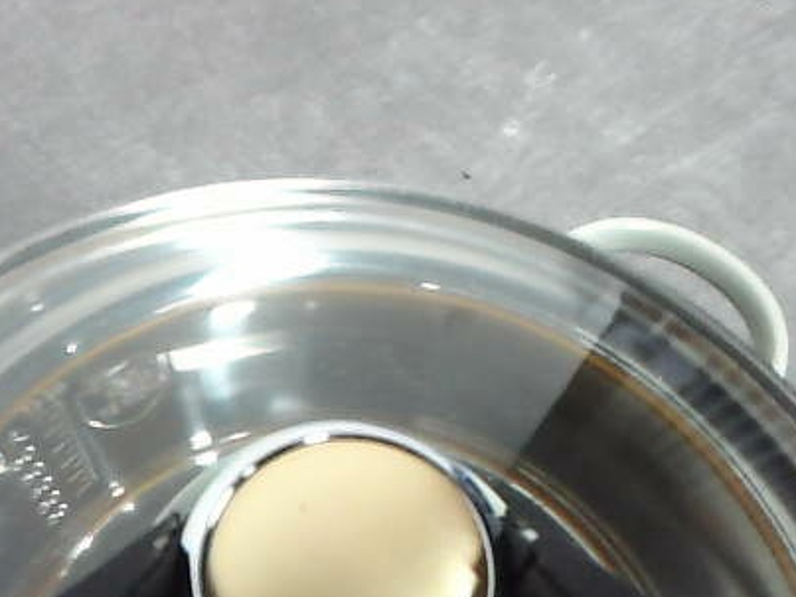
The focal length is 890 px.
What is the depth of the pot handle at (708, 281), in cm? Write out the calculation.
True size ≈ 5.7 cm
Opposite edges: (611, 217), (787, 334)
Apparent size = sqrt((787 - 611)^2 + (334 - 217)^2) = 211 px
Depth = focal length * true size / apparent size = 890 * 5.7 / 211 = 24.0 cm
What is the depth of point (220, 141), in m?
0.434
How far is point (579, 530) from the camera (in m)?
0.261
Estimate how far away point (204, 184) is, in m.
0.419
